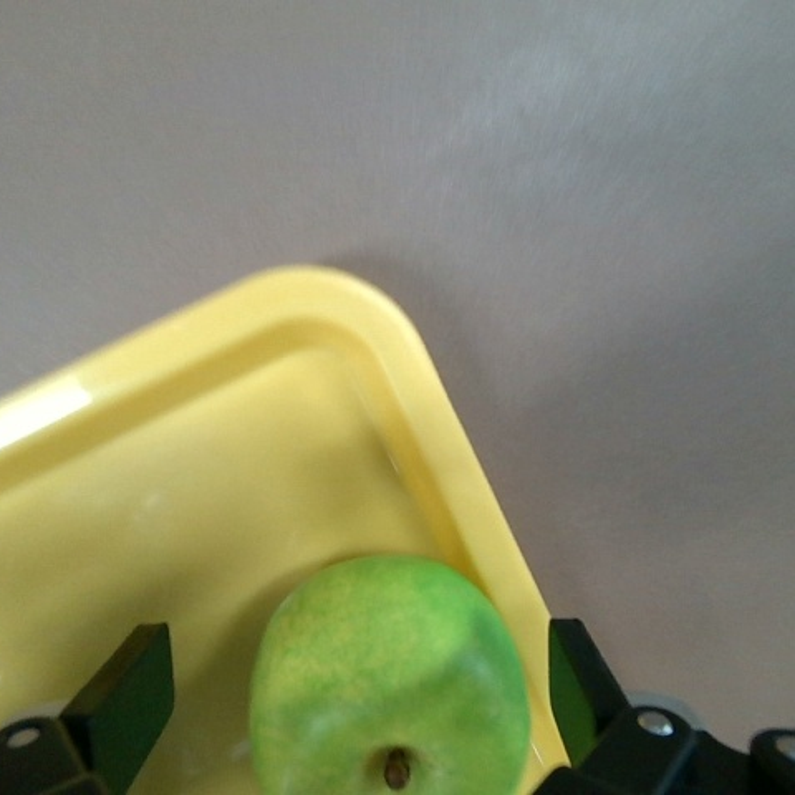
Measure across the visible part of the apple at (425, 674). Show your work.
Actual size ≈ 7.3 cm
Edge pixels: (252, 674), (524, 674)
Size in pixels = 524 - 252 = 272 px
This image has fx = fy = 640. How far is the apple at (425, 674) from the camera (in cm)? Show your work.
Distance from the camera = focal length · actual size / size in pixels = 640 · 7.3 / 272 = 17.2 cm
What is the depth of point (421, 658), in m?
0.162
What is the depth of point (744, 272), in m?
0.214
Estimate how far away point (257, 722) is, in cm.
16.4
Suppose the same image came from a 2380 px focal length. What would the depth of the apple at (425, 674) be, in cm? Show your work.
Distance from the camera = focal length · actual size / size in pixels = 2380 · 7.3 / 272 = 63.9 cm
